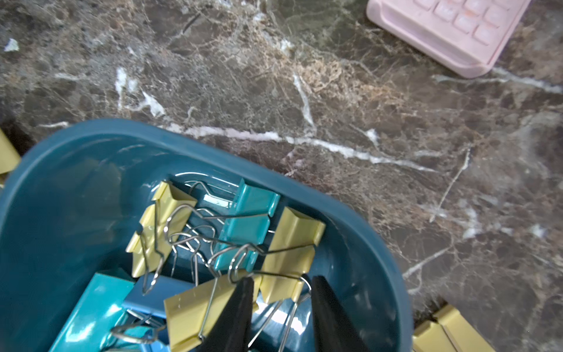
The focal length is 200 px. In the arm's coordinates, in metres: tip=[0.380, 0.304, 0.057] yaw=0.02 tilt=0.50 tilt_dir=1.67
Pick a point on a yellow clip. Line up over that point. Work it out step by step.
Yellow clip: at (300, 230)
Spot straight below the gripper: (282, 269)
Gap right in the image ~ 0.010 m
Gap up in the image ~ 0.022 m
Image right, in the arm's axes = (cos(yaw), sin(yaw)) = (cos(0.02), sin(0.02)) = (1.000, 0.020)
Image up, in the arm's axes = (-sin(yaw), cos(yaw)) = (-0.020, 1.000)
Move = gap right * image right + gap up * image up = 0.010 * (1.000, 0.020) + 0.022 * (-0.020, 1.000) = (0.010, 0.022) m
Target = tip + move = (0.380, 0.304) + (0.010, 0.022) = (0.390, 0.326) m
Distance to move = sqrt(0.010**2 + 0.022**2) = 0.024 m
Lined up before the move (within 0.02 m)? 0.024 >= 0.02, so no
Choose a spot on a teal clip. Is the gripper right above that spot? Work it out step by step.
Teal clip: at (98, 313)
Spot straight below the gripper: (282, 269)
Gap right in the image ~ -0.108 m
Gap up in the image ~ -0.025 m
Image right, in the arm's axes = (cos(yaw), sin(yaw)) = (cos(0.02), sin(0.02)) = (1.000, 0.020)
Image up, in the arm's axes = (-sin(yaw), cos(yaw)) = (-0.020, 1.000)
Move = gap right * image right + gap up * image up = -0.108 * (1.000, 0.020) + (-0.025) * (-0.020, 1.000) = (-0.107, -0.027) m
Target = tip + move = (0.380, 0.304) + (-0.107, -0.027) = (0.273, 0.277) m
Distance to move = sqrt((-0.107)**2 + (-0.027)**2) = 0.110 m
Lined up (within 0.02 m)? 0.110 >= 0.02, so no
